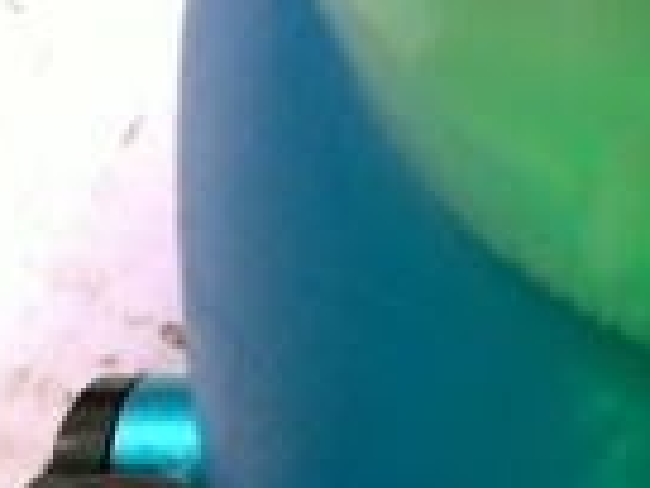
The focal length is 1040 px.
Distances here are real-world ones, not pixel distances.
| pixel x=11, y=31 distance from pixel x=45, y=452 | 90 mm |
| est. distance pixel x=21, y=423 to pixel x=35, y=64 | 75 mm |
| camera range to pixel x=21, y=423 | 217 mm |
